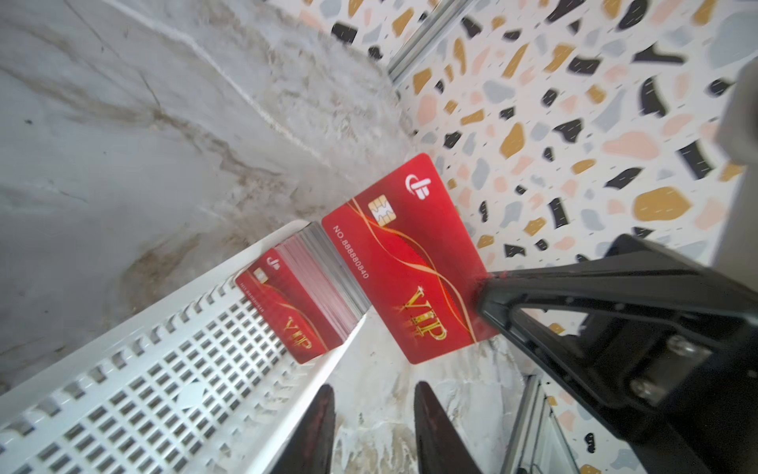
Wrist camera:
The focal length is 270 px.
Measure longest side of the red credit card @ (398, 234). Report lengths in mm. approximately 83 mm
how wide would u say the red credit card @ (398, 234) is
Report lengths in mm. approximately 52 mm
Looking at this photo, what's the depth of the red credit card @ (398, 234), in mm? approximately 113 mm
